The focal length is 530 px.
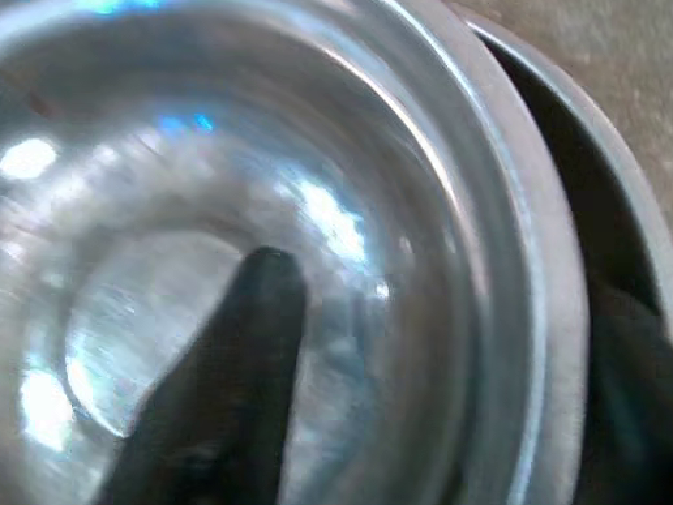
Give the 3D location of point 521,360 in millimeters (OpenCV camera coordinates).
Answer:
(27, 16, 77)

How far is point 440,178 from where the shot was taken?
0.327ft

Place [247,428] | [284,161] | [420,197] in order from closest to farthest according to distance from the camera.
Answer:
[247,428] < [420,197] < [284,161]

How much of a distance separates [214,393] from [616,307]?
0.188 ft

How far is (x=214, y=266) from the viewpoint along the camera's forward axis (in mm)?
131

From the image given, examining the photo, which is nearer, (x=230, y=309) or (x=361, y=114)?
(x=230, y=309)

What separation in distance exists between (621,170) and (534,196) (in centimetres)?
4.3

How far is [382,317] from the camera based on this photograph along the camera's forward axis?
0.383 ft

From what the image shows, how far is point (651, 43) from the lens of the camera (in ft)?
0.46

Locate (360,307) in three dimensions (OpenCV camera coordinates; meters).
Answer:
(0.005, 0.012, 0.119)

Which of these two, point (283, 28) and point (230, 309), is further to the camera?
point (283, 28)

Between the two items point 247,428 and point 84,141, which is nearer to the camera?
point 247,428

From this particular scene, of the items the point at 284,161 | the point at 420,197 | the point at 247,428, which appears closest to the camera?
the point at 247,428

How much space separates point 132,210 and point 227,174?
1.04 inches

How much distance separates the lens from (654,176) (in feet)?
0.42

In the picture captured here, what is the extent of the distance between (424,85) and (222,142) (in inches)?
2.24

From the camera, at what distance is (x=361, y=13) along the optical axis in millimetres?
99

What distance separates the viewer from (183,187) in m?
0.14

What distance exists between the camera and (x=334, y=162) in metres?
0.12

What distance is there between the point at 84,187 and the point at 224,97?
0.140 feet

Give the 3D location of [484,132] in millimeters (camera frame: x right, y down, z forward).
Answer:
(24, -20, 86)

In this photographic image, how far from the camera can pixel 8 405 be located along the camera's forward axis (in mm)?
127
